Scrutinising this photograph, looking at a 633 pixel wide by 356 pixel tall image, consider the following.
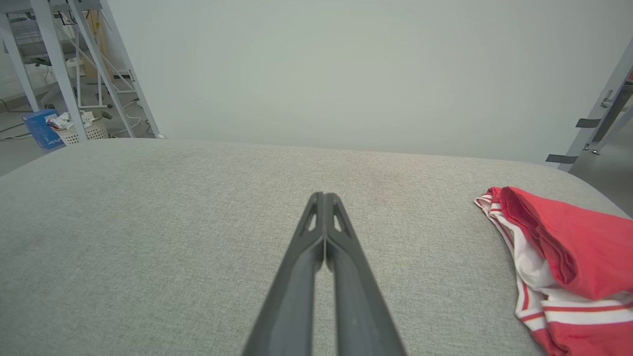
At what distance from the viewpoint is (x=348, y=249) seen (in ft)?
0.25

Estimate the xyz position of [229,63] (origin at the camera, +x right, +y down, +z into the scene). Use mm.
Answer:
(-223, -295, 630)

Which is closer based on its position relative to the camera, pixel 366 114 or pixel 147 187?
pixel 147 187

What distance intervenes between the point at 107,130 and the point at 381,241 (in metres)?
1.82

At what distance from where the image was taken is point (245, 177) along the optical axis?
37.2 cm

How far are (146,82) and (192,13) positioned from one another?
28.5 cm

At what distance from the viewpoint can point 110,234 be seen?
284 millimetres

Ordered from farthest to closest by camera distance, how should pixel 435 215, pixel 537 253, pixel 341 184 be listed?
1. pixel 341 184
2. pixel 435 215
3. pixel 537 253

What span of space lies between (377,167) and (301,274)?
349 millimetres

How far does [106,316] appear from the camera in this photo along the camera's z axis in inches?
8.23

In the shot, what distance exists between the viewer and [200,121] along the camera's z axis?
0.77 metres

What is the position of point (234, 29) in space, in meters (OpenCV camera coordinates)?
(-0.196, -0.354, 0.579)

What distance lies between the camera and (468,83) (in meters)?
0.52

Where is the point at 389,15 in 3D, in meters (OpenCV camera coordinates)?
(0.151, -0.327, 0.487)

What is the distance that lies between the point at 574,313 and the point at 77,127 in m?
1.61

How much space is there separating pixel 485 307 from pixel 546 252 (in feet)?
0.24

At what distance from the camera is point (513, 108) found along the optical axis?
20.69 inches

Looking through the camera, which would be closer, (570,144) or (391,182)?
(391,182)

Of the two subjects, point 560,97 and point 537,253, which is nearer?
point 537,253

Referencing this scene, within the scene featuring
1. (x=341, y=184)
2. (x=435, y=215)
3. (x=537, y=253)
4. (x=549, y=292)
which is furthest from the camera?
(x=341, y=184)

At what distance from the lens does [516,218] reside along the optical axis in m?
0.26

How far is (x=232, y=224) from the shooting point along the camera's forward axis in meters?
0.29

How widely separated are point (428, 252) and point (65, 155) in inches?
27.30
